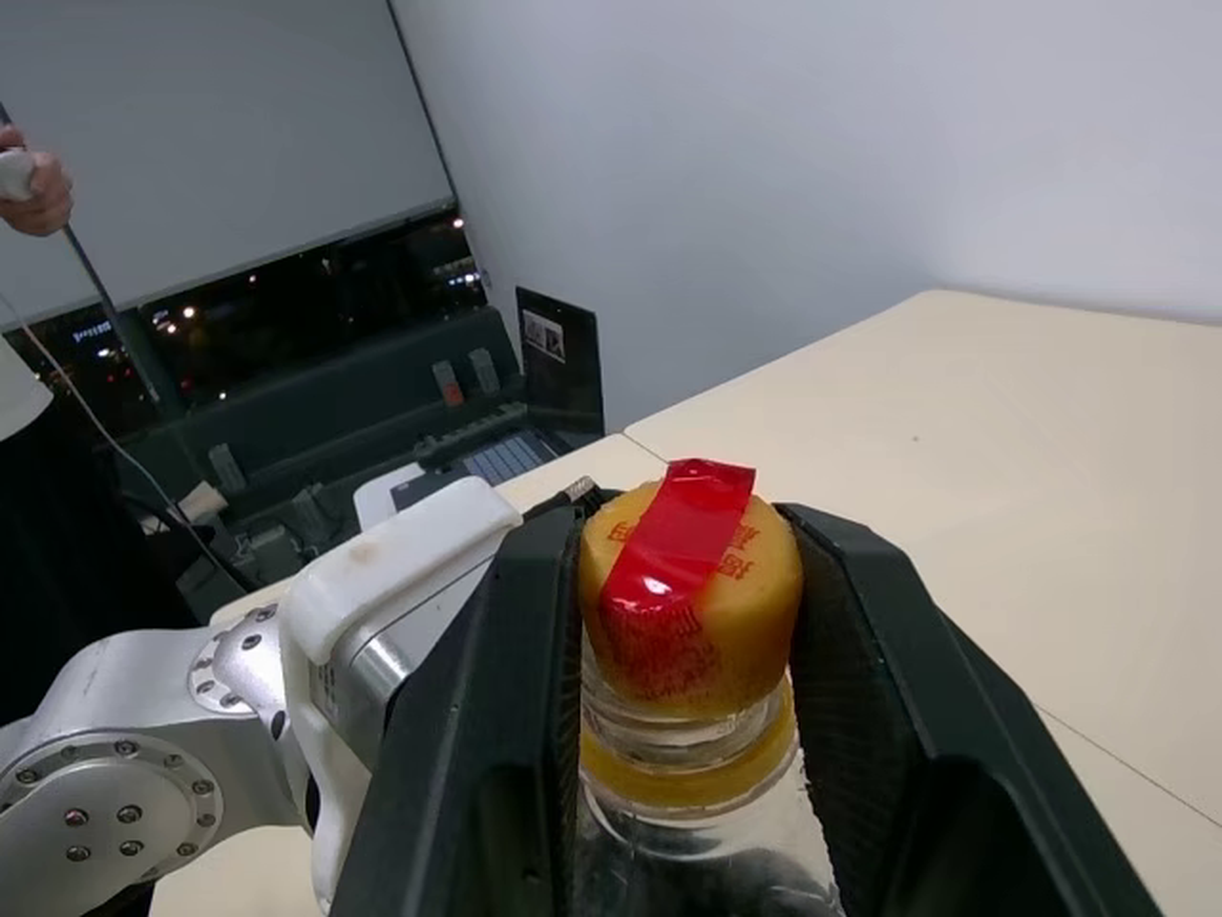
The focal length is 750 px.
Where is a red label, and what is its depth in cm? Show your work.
Pixel: (663, 654)
Edge pixels: (655, 698), (694, 461)
Size in the image = √((694 - 655)² + (698 - 461)²) = 240 px
Real size ≈ 2.9 cm
Depth = focal length · real size / size in the image = 750 · 2.9 / 240 = 9.1 cm
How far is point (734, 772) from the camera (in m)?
0.09
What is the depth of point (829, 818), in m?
0.07
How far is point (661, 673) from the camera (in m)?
0.09
